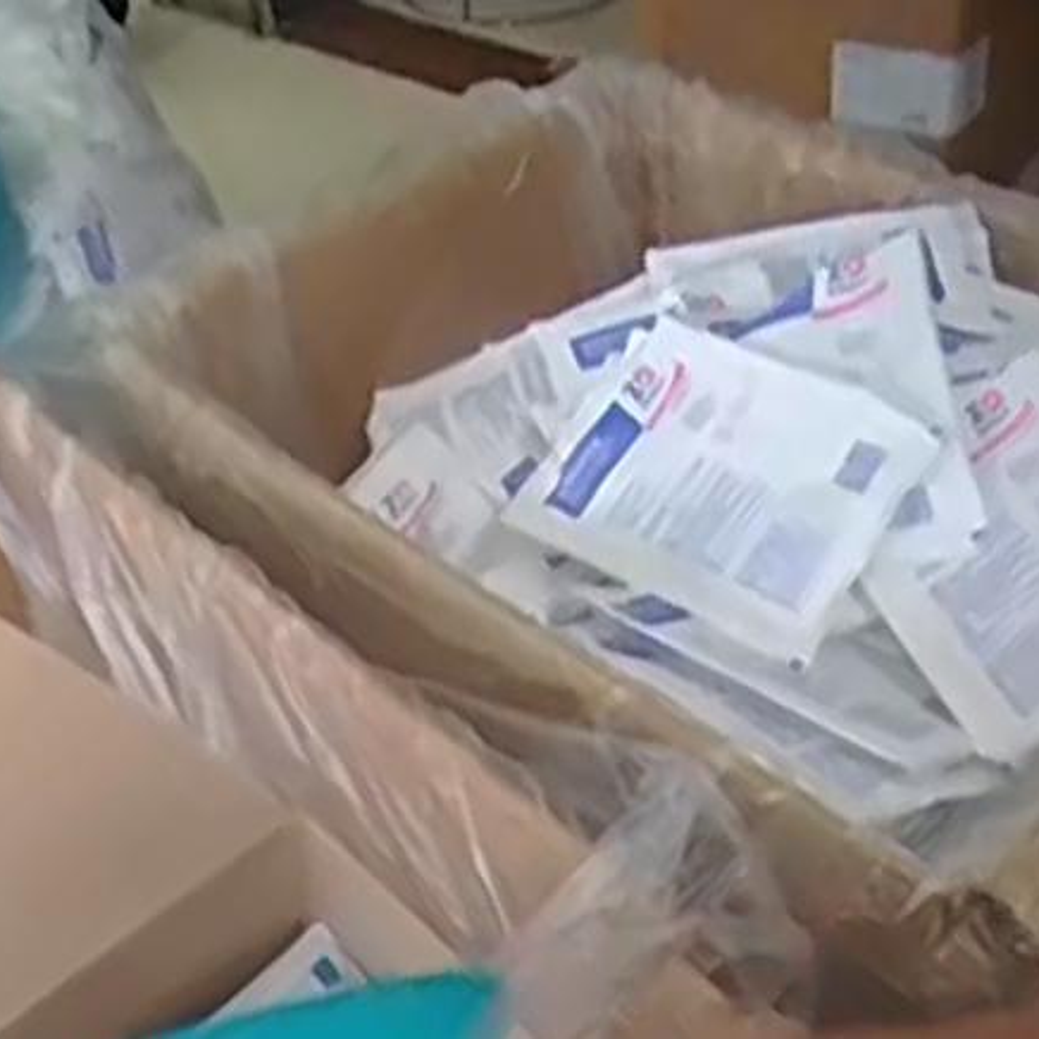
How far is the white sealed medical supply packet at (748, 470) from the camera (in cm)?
81.7
